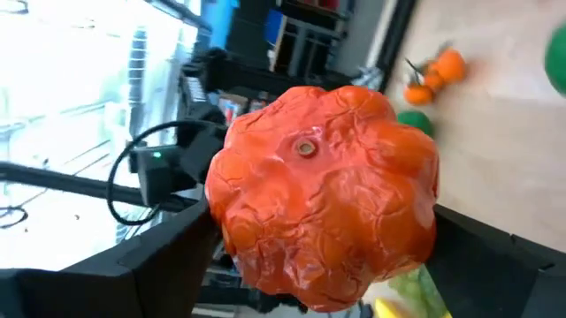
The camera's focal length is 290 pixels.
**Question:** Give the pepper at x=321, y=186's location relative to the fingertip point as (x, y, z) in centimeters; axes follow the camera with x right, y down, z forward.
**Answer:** (0.0, -1.1, -2.8)

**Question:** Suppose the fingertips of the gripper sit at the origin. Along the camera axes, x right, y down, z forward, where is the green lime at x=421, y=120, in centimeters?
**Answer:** (20.2, -8.1, 33.2)

